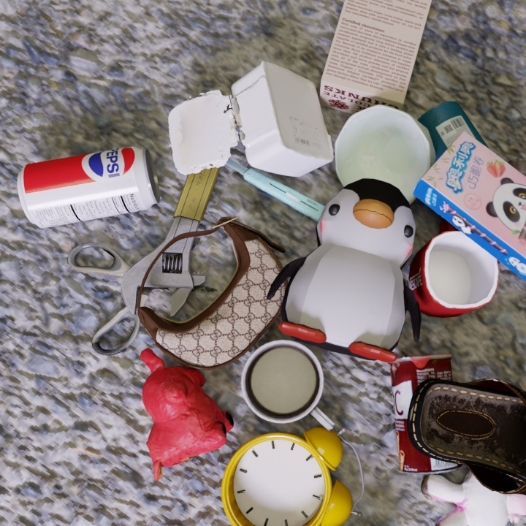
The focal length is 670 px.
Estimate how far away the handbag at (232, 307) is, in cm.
71.9
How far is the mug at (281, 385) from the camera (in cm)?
71.4
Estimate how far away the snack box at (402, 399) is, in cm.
72.3
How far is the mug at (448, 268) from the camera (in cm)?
73.7
